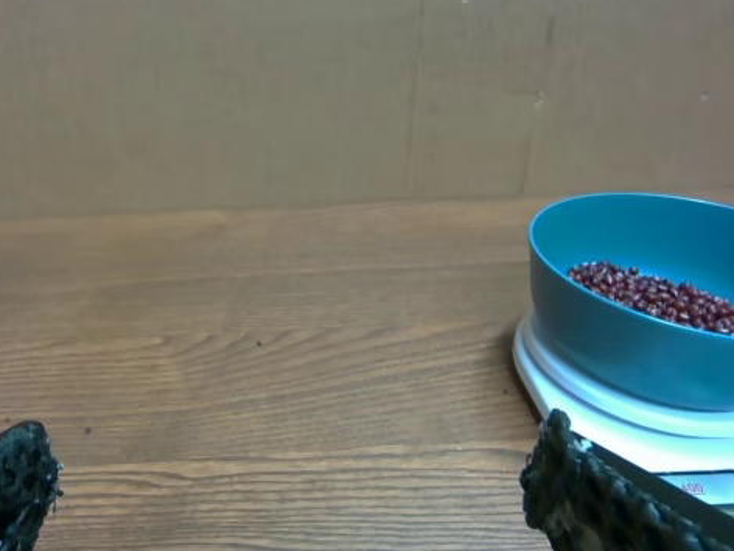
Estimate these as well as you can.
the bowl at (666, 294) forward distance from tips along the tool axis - 21.7 centimetres
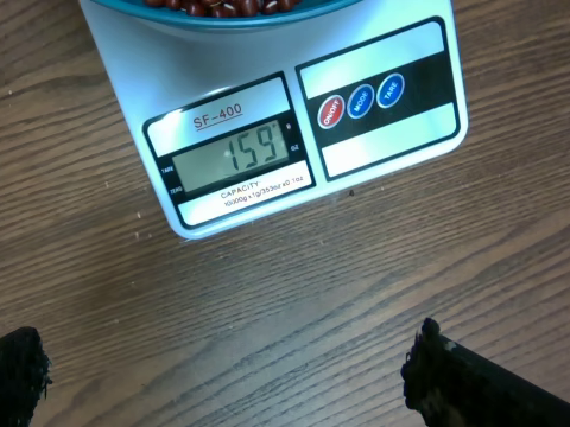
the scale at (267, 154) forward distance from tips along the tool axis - 10.5 centimetres
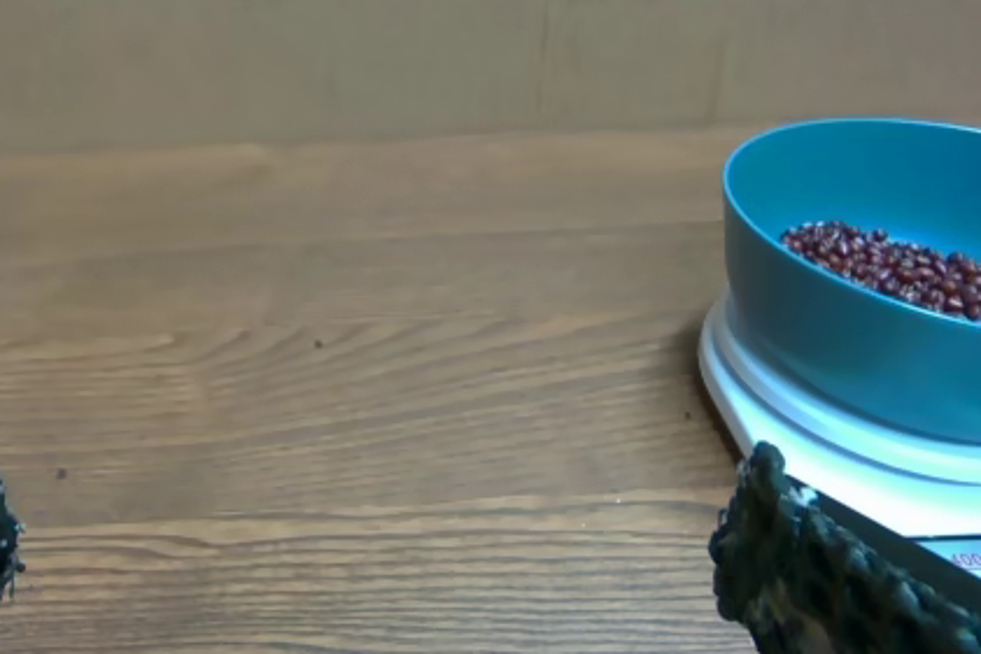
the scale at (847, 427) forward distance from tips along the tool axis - 14.8 centimetres
